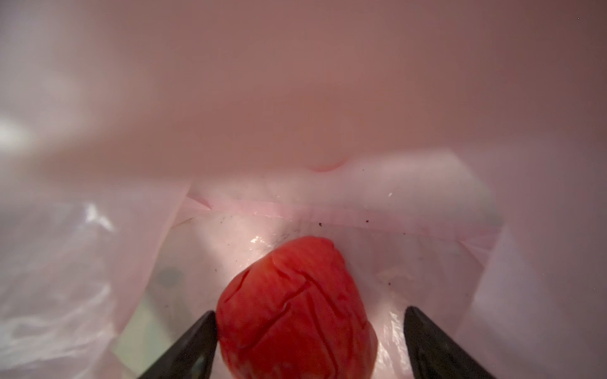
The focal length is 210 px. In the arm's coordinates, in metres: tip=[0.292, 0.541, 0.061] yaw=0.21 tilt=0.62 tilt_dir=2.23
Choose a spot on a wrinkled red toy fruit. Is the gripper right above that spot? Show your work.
Wrinkled red toy fruit: pixel (296, 305)
Where the gripper would land: (306, 319)
Gap right in the picture ≈ -0.001 m
Gap up in the picture ≈ 0.008 m
Picture right, in the arm's axes = (cos(yaw), sin(yaw)) = (cos(0.21), sin(0.21)) = (0.978, 0.208)
Picture up, in the arm's axes = (-sin(yaw), cos(yaw)) = (-0.208, 0.978)
Move = gap right × picture right + gap up × picture up = -0.001 × (0.978, 0.208) + 0.008 × (-0.208, 0.978) = (-0.003, 0.008) m
New position = tip + move = (0.292, 0.541) + (-0.003, 0.008) = (0.289, 0.549) m
Length of the move = √((-0.003)² + 0.008²) = 0.009 m
Lined up (within 0.02 m)? 0.009 < 0.02, so yes
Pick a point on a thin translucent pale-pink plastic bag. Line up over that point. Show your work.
Thin translucent pale-pink plastic bag: pixel (296, 98)
Where the gripper would land: (306, 319)
Gap right in the picture ≈ -0.018 m
Gap up in the picture ≈ 0.116 m
Picture right, in the arm's axes = (cos(yaw), sin(yaw)) = (cos(0.21), sin(0.21)) = (0.978, 0.208)
Picture up, in the arm's axes = (-sin(yaw), cos(yaw)) = (-0.208, 0.978)
Move = gap right × picture right + gap up × picture up = -0.018 × (0.978, 0.208) + 0.116 × (-0.208, 0.978) = (-0.042, 0.110) m
New position = tip + move = (0.292, 0.541) + (-0.042, 0.110) = (0.250, 0.651) m
Length of the move = √((-0.042)² + 0.110²) = 0.118 m
Lined up to begin with (within 0.02 m)? 0.118 ≥ 0.02, so no
